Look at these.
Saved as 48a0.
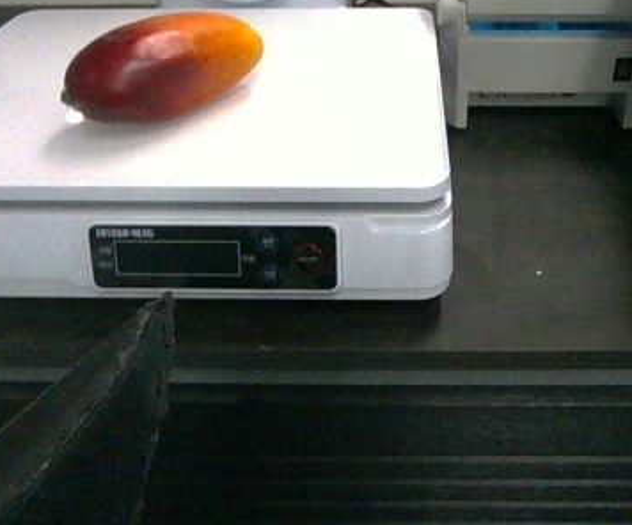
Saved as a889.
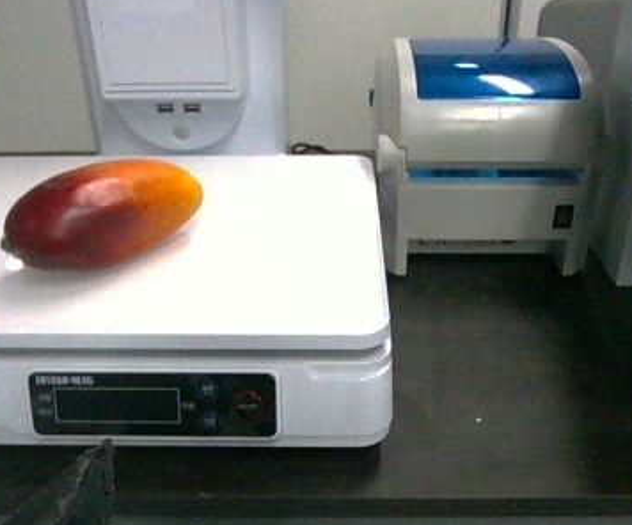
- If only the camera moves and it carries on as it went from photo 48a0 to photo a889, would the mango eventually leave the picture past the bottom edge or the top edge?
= the bottom edge
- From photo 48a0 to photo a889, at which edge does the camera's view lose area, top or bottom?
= bottom
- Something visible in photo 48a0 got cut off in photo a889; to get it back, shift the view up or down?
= down
